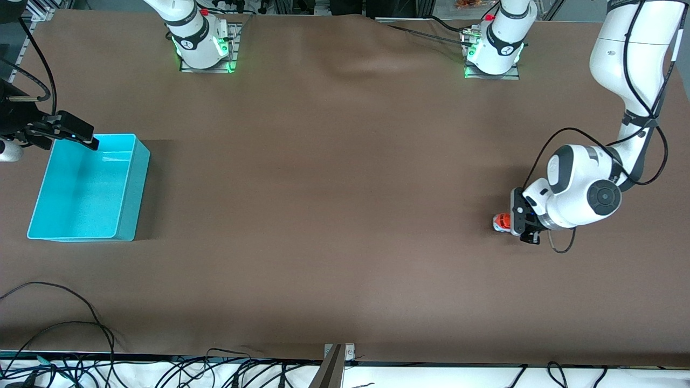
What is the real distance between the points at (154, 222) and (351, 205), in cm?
60.5
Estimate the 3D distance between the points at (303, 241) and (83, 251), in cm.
65.8
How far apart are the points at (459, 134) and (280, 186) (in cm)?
61.2
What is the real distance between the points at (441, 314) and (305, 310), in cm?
38.6
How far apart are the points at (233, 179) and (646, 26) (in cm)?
103.9
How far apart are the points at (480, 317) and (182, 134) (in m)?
1.085
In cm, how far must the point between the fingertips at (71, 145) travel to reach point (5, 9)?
28.8
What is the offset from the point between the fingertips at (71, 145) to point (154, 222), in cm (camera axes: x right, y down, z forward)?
-7.3, 17.8, 42.1
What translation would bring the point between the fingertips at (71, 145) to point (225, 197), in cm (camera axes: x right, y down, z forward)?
13.7, 10.2, 44.3
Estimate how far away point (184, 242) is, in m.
1.057
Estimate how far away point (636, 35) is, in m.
0.602
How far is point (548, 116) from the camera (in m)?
1.198
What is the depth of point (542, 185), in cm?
84.3
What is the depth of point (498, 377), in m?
0.949
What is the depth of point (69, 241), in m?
1.061
